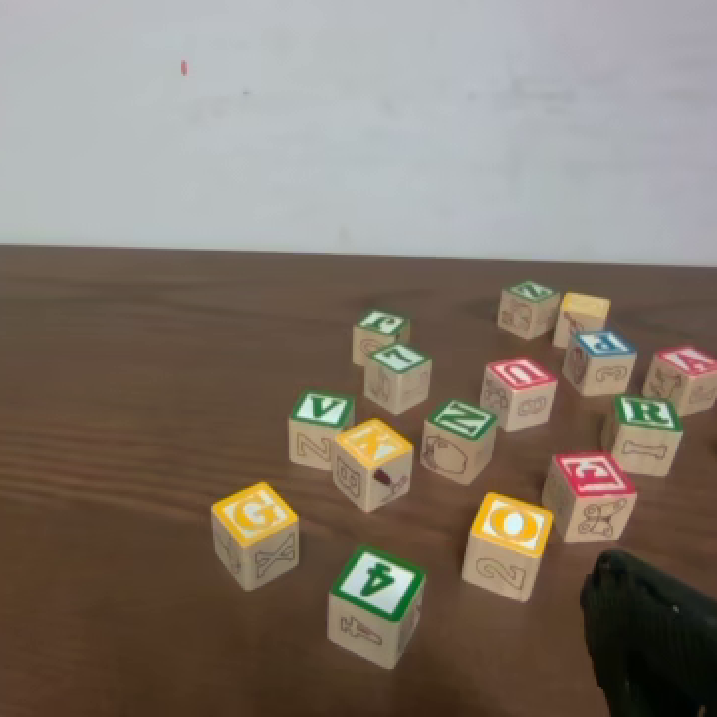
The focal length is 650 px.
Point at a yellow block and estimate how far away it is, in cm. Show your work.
Position in the image: (253, 514)
Edges: (225, 527), (281, 499)
Apparent size = sqrt((281 - 225)**2 + (527 - 499)**2) = 63 px
Physical size ~ 2.8 cm
Distance from the camera = focal length * physical size / apparent size = 650 * 2.8 / 63 = 28.9 cm
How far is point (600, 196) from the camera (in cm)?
55.0
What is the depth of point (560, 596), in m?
0.282
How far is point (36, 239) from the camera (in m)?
0.671
